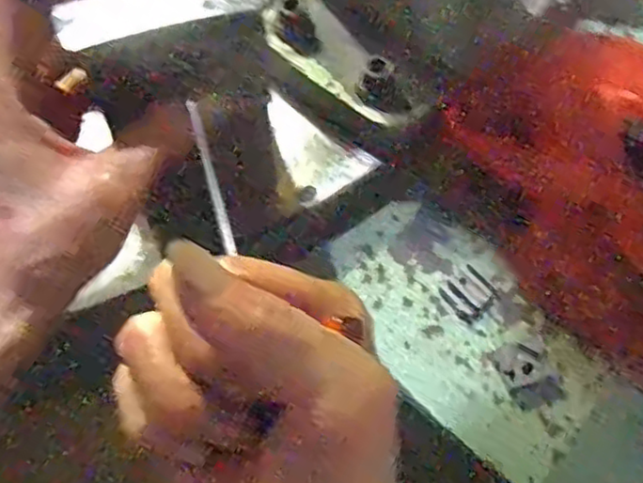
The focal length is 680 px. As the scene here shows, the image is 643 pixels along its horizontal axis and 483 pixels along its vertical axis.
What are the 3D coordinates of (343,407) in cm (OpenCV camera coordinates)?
(0.7, 4.6, 19.5)

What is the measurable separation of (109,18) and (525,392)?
261mm

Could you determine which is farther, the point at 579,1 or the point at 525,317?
the point at 579,1

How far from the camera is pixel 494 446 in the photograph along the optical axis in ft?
1.11

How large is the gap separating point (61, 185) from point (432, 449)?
0.692 ft

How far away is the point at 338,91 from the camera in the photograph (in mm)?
376

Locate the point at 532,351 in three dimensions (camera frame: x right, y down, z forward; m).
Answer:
(0.112, 0.058, 0.359)

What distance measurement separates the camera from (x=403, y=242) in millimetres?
393

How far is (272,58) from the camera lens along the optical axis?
0.38m

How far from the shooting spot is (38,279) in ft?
0.90

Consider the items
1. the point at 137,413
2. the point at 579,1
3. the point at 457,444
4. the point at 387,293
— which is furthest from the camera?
the point at 579,1

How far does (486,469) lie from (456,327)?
2.81 inches

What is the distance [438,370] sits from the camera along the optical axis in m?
0.36

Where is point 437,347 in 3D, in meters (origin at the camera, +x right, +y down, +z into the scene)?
(0.062, 0.055, 0.362)

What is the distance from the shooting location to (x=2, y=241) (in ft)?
0.89

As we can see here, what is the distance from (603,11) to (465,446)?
32.4cm

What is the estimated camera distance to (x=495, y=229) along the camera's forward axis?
39.4 centimetres

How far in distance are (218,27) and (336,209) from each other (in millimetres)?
140

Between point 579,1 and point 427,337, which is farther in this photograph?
point 579,1

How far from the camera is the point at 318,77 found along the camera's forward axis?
38.3 centimetres

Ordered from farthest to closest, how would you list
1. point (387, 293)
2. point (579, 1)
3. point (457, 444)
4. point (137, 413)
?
point (579, 1) → point (387, 293) → point (457, 444) → point (137, 413)

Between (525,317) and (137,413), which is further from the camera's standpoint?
(525,317)

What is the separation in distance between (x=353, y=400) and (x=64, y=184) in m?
0.14
